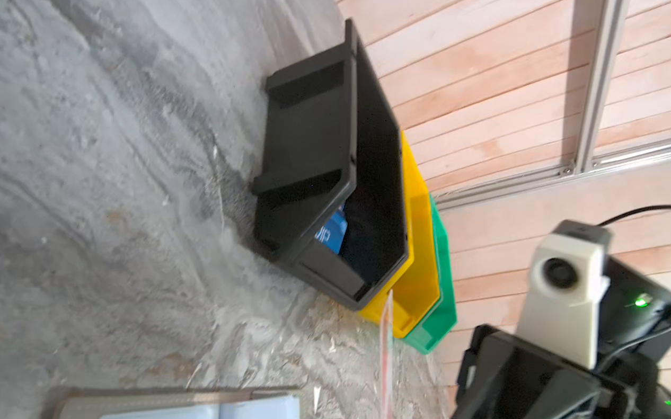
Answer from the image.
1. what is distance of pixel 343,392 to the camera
Roughly 31.2 centimetres
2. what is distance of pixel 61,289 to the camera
Roughly 14.7 centimetres
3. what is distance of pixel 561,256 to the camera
Roughly 18.6 centimetres
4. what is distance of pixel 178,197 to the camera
Roughly 20.8 centimetres
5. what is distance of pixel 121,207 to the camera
Roughly 17.8 centimetres
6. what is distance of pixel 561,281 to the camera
Roughly 19.2 centimetres
